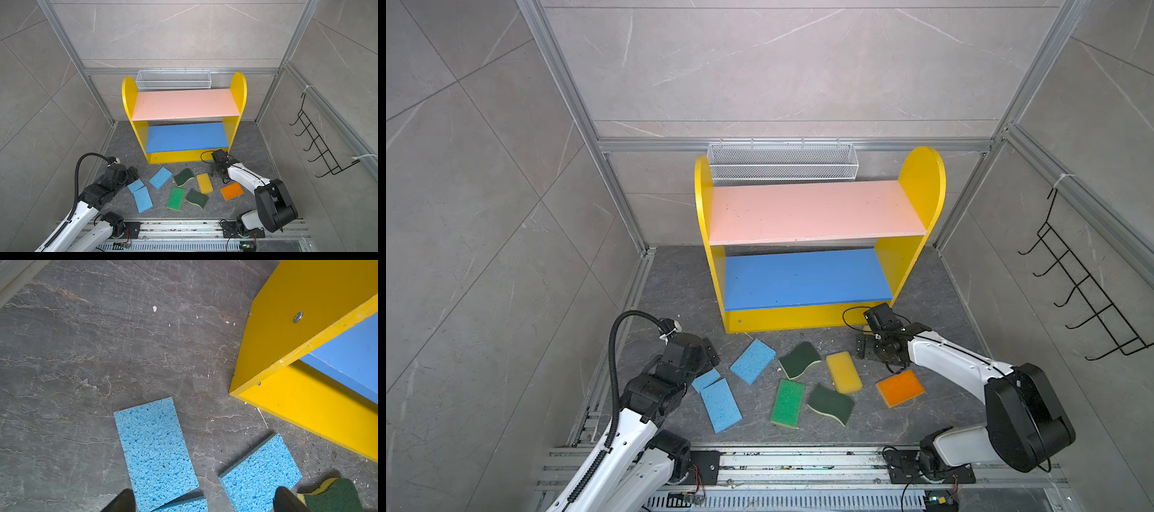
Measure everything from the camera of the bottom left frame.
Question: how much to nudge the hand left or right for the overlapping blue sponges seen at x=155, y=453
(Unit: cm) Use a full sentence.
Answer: For the fingers to line up with the overlapping blue sponges seen at x=155, y=453, the hand should shift 6.3 cm to the left.

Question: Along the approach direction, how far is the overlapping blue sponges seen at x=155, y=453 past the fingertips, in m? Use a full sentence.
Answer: The approach-axis offset between the TCP and the overlapping blue sponges seen at x=155, y=453 is 0.102 m.

